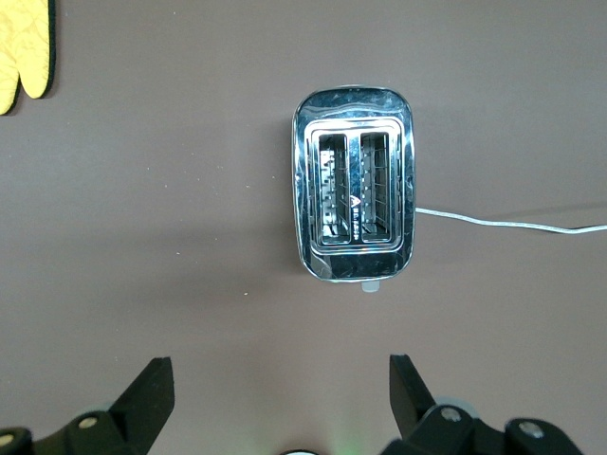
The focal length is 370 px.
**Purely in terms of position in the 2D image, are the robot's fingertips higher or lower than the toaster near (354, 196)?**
Lower.

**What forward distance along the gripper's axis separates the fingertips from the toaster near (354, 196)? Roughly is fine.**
12 inches.

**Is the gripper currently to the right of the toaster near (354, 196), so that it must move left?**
No.

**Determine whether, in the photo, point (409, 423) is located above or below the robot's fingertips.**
Below.

